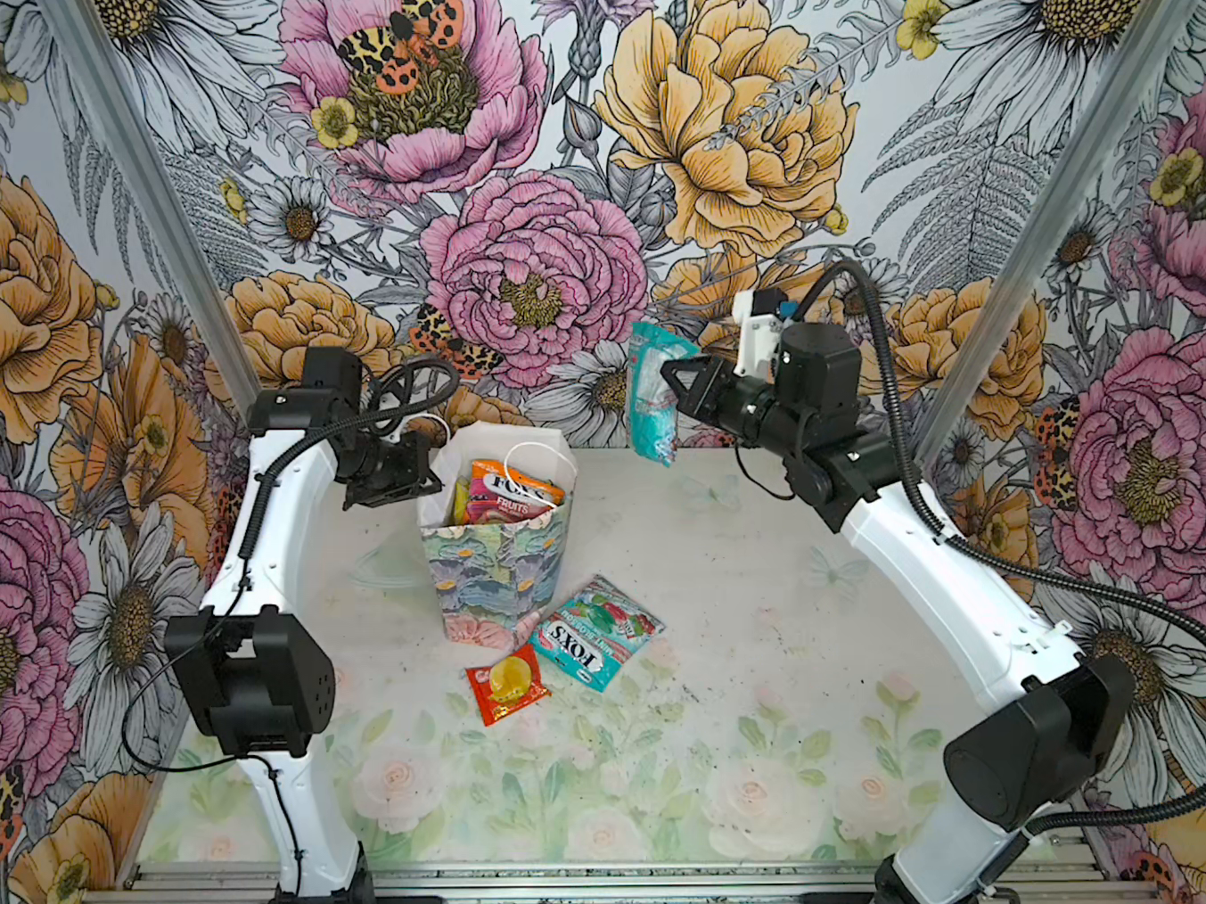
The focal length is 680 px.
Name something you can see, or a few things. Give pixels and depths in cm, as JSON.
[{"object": "green red Fox's packet", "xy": [594, 636], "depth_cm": 96.8}, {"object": "small red lemon sachet", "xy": [502, 688], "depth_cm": 93.9}]
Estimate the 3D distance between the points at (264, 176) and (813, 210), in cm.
74.4
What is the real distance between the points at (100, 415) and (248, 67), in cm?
45.0
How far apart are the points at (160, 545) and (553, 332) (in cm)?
64.9
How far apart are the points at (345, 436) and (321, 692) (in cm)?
23.8
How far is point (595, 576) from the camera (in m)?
1.05
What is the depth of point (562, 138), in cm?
86.8
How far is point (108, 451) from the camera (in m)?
0.82
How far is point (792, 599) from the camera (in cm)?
105.4
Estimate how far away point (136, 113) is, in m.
0.83
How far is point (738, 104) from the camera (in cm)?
84.3
